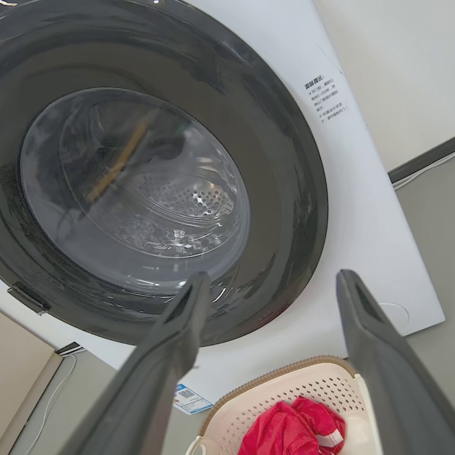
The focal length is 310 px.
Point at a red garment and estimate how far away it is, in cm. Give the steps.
Location: (284, 431)
Opposite edges: (252, 425), (345, 425)
Apparent size = 345 - 252 = 93 px
True size: about 15.0 cm
Distance from the camera = focal length * true size / apparent size = 310 * 15.0 / 93 = 50.0 cm
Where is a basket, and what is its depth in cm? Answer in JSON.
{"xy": [320, 378], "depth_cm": 47.8}
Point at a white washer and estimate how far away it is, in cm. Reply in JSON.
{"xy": [286, 27], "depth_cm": 30.2}
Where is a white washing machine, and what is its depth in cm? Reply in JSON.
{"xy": [121, 146], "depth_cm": 39.0}
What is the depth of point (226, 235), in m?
0.454
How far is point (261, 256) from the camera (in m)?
0.412
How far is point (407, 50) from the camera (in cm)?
65.9
